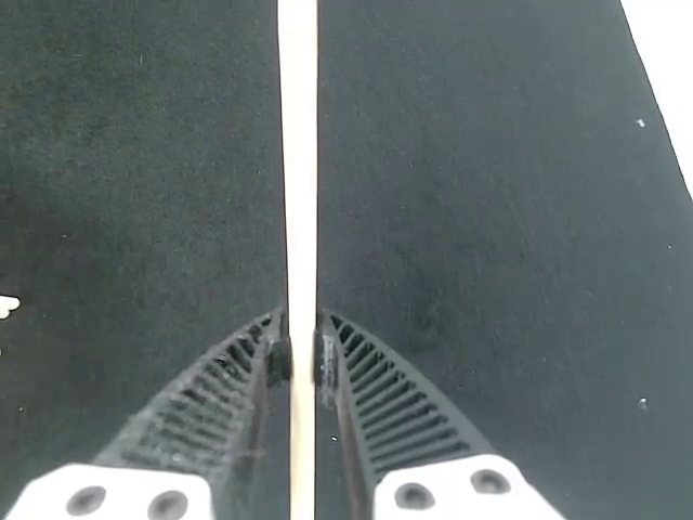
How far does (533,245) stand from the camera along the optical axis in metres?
0.346

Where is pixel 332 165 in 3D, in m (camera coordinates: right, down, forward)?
(-0.005, -0.058, 0.319)

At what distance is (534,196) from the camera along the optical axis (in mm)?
359

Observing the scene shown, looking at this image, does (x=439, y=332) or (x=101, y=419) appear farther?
(x=439, y=332)

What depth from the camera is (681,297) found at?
1.216 feet

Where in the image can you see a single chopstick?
(297, 163)

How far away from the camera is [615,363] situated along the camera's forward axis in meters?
0.336

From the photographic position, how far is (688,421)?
339 millimetres

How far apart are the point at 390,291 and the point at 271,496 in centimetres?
13.1

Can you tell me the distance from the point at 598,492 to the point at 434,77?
11.77 inches

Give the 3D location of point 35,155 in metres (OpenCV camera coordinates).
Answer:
(-0.167, -0.054, 0.269)

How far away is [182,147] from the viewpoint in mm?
294

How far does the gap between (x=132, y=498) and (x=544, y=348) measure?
30.1 cm

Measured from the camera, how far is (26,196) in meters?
0.261

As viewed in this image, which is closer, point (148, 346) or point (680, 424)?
point (148, 346)

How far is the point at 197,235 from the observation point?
0.280m

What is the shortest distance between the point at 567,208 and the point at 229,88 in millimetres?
255

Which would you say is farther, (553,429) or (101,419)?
(553,429)
